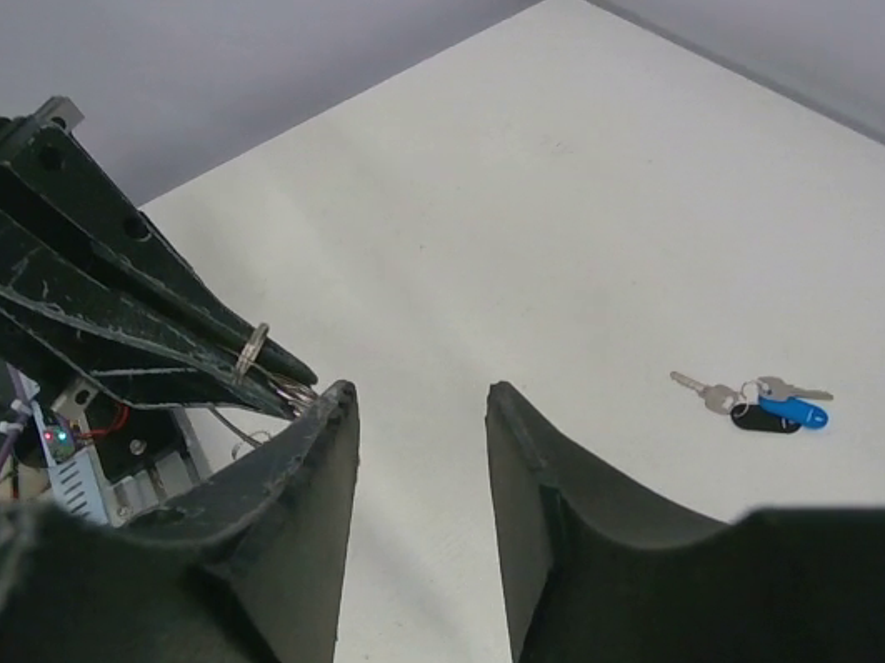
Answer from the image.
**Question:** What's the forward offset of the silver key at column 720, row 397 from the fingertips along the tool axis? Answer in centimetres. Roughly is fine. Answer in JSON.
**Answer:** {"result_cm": 19}

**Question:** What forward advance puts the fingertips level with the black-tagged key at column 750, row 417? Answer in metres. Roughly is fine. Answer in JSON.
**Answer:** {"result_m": 0.17}

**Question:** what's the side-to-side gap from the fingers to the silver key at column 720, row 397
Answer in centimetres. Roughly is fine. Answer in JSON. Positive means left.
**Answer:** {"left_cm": -23}

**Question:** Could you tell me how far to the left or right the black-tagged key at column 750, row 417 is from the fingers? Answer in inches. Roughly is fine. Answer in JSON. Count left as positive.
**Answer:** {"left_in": -10}

